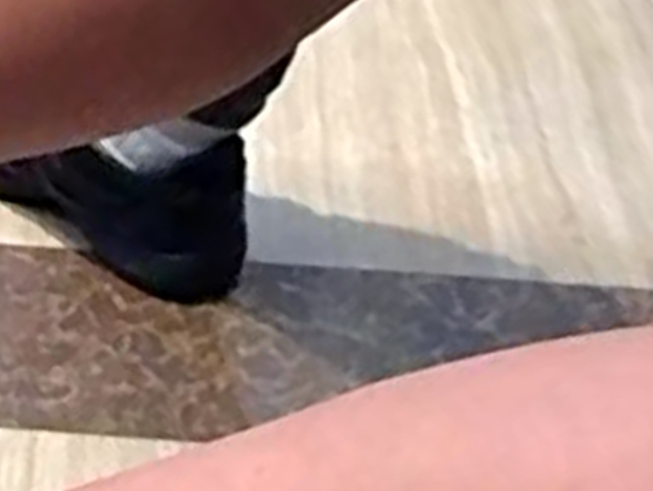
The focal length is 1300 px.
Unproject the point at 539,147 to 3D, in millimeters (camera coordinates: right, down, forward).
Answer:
(141, -65, 972)

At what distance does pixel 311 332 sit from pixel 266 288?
45mm

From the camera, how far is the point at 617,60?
1.053 metres

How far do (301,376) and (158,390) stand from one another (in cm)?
8.4

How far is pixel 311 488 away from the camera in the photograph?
0.250 meters

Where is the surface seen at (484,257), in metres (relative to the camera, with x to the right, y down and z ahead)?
(0.096, 0.009, 0.869)

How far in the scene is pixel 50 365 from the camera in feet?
2.415

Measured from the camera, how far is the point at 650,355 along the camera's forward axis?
0.817 ft

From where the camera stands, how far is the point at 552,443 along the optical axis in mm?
238

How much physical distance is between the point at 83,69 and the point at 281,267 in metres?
0.455

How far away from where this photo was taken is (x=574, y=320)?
839mm

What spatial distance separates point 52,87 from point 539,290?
1.668 ft

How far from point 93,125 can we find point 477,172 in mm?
561

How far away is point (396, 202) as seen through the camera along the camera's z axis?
2.964ft

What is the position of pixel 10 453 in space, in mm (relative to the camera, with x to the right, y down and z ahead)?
(-168, 111, 681)

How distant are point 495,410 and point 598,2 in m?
0.867

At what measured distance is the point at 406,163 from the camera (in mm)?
935

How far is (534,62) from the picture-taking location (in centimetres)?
102.7
